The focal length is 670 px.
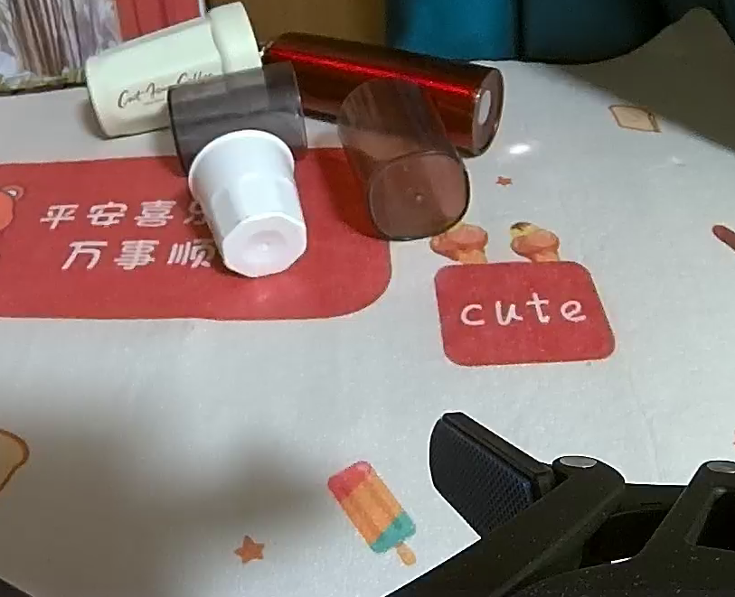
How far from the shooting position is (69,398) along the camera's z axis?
31.1 centimetres

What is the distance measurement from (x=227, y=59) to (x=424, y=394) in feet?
0.981

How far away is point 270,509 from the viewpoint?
272mm

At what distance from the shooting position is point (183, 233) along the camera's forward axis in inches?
16.25

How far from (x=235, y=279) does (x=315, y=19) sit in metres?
0.409

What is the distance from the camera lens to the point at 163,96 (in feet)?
1.563

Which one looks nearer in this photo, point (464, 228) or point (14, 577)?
point (14, 577)

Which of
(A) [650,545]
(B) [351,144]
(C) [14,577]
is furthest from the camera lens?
(B) [351,144]

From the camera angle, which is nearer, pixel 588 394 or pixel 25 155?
pixel 588 394

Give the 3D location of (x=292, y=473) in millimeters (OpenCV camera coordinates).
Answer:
(-31, 76, 285)

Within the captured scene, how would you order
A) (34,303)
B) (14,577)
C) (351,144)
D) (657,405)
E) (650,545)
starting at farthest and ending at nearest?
(351,144) > (34,303) > (657,405) > (14,577) > (650,545)

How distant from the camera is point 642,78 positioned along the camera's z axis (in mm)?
566

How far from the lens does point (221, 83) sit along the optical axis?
0.434m

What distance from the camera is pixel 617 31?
22.52 inches

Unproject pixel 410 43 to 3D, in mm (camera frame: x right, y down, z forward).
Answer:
(48, -237, 604)

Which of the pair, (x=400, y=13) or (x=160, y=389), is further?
(x=400, y=13)

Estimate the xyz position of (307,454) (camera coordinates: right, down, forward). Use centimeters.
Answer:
(-2.5, 6.9, 29.2)

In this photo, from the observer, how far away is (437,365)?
331 mm

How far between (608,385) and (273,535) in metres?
0.175

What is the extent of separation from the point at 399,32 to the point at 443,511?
46.8 cm

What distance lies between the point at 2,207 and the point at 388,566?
1.229 ft

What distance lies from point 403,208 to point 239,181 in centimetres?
9.5

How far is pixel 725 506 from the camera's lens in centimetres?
8.3
